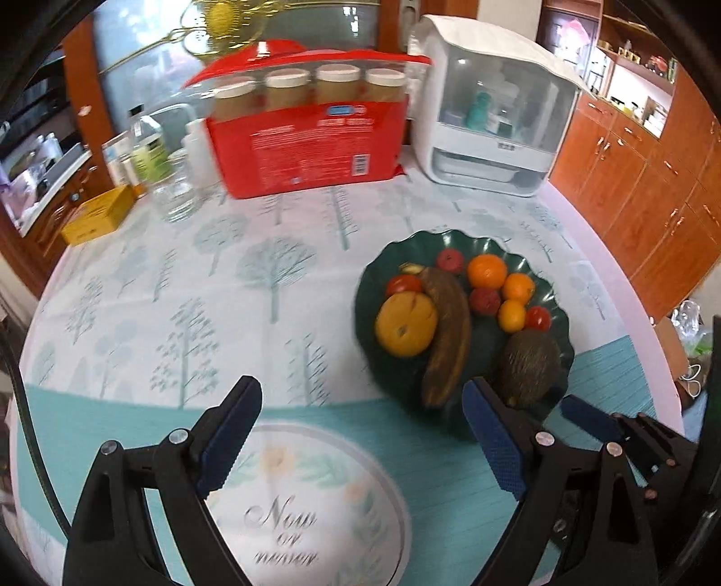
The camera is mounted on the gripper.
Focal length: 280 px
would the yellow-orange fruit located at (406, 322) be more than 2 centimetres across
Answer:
Yes
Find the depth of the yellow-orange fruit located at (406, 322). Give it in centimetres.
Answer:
Somewhere near 22.0 centimetres.
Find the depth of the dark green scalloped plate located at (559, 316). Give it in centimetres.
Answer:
Around 25.6 centimetres.
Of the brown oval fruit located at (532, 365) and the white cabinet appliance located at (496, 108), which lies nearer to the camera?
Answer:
Pretty sure it's the brown oval fruit.
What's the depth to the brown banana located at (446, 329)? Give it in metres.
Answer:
That's 0.230 metres.
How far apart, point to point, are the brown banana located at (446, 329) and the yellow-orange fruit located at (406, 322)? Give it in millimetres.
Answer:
Around 40 millimetres.
